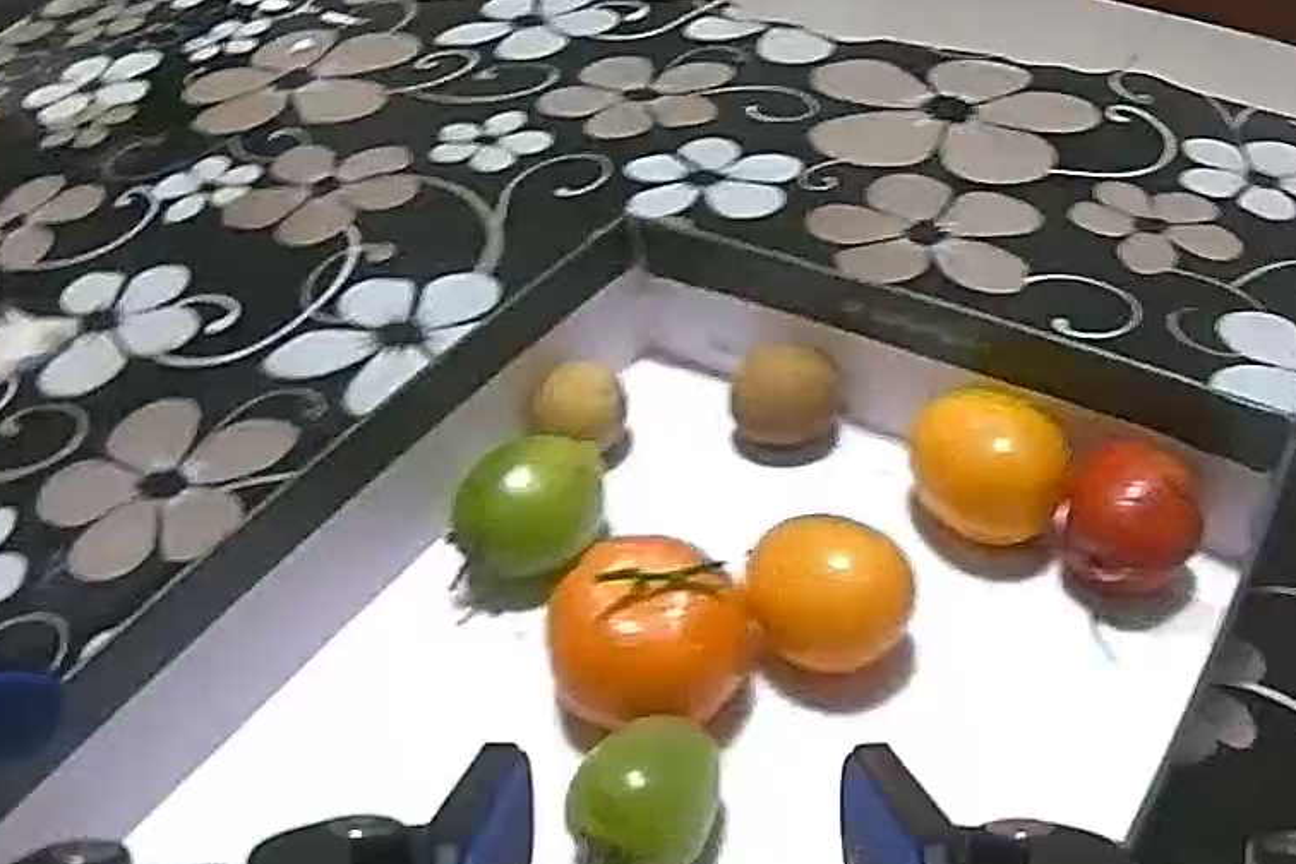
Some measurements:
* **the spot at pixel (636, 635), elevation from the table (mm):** 32
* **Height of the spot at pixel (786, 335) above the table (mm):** 22
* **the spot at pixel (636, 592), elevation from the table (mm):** 35
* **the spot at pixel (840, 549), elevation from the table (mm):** 32
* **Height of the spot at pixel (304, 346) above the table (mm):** 0
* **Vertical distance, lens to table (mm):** 210
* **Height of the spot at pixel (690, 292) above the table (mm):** 26
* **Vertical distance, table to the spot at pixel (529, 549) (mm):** 18
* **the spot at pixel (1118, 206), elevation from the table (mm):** 0
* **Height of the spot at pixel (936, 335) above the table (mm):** 35
